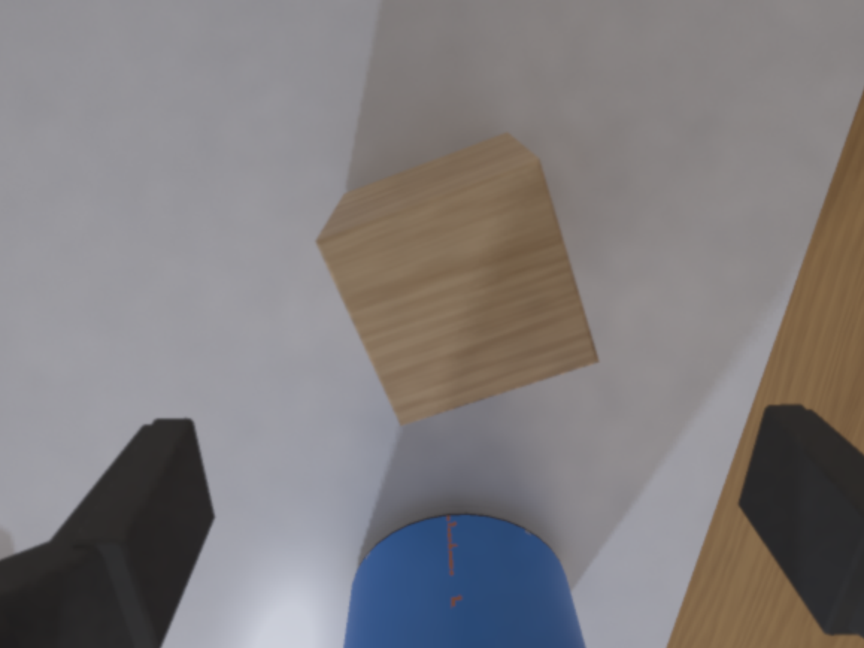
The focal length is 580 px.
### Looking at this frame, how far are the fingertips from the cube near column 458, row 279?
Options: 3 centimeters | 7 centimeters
3 centimeters

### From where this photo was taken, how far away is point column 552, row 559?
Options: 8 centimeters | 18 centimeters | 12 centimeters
18 centimeters

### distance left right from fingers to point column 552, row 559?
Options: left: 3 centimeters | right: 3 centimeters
right: 3 centimeters

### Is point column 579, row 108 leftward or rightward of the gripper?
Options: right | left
right

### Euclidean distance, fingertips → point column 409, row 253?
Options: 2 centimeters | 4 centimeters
4 centimeters

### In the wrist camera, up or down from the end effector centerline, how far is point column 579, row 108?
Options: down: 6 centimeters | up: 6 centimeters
up: 6 centimeters

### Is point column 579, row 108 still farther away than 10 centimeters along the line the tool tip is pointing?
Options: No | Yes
No

